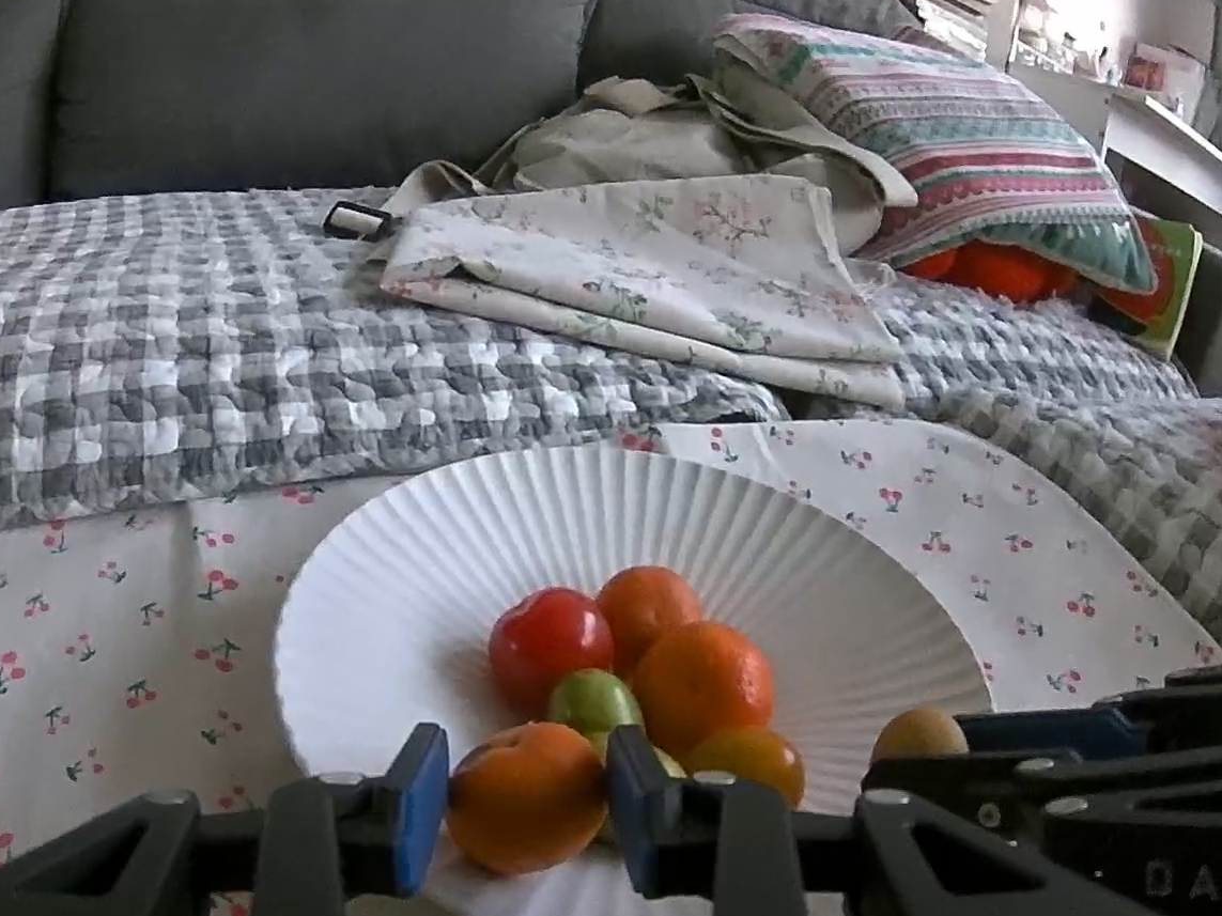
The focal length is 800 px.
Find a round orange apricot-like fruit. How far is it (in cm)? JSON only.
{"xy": [526, 795], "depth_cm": 15.3}
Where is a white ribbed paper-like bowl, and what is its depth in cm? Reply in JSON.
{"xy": [807, 544], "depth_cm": 28.1}
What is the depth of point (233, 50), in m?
0.64
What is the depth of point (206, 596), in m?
0.27
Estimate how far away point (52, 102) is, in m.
0.62
